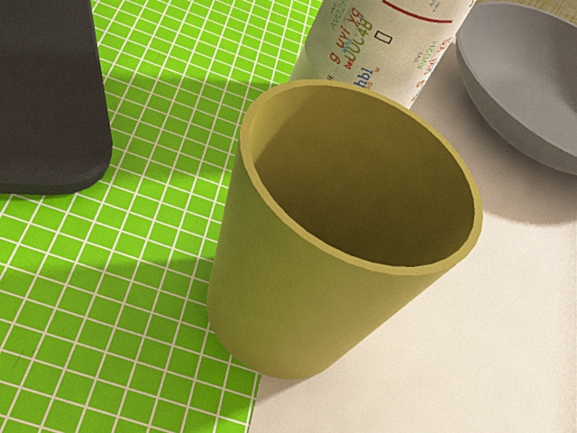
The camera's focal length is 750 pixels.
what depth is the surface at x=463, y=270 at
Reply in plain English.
About 0.352 m from the camera.
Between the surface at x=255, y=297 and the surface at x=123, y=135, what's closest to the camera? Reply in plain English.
The nearer one is the surface at x=255, y=297.
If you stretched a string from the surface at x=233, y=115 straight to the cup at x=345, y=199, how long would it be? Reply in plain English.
I'd say 0.100 m.
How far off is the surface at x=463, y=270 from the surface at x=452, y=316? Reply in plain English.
0.031 m
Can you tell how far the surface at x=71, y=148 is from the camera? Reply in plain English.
Estimated at 0.303 m.
